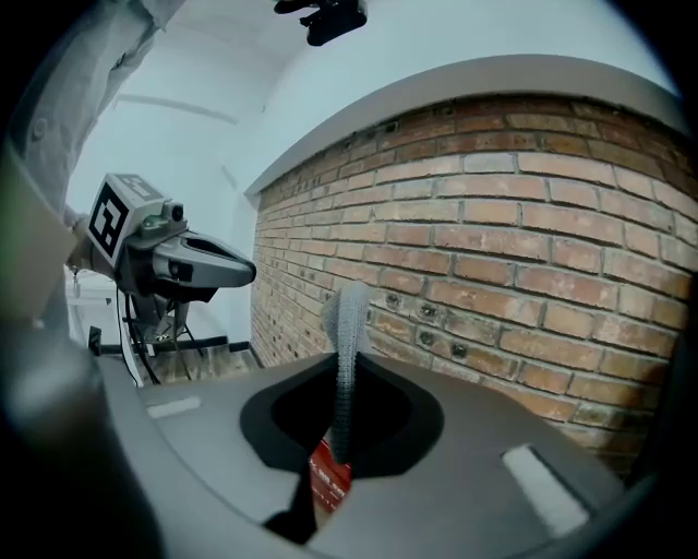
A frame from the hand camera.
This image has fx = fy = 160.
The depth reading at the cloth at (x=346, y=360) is 3.5 inches.
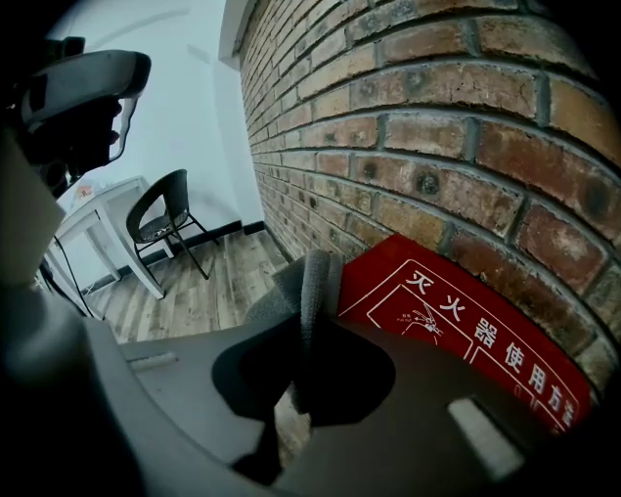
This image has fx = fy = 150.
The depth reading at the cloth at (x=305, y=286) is 3.9 inches.
